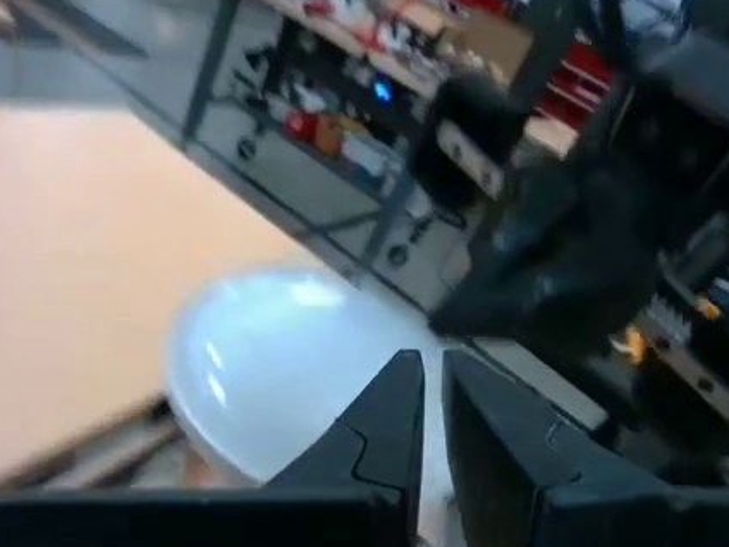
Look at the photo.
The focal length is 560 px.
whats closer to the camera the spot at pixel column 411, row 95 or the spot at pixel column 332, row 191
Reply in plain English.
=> Looking at the spot at pixel column 411, row 95 and the spot at pixel column 332, row 191, what sits nearer the lens is the spot at pixel column 411, row 95.
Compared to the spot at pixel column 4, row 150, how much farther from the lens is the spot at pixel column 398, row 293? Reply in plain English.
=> The additional distance from the camera to the spot at pixel column 398, row 293, beyond the spot at pixel column 4, row 150, is 1.62 metres.
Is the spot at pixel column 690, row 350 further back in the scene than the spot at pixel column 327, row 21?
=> no
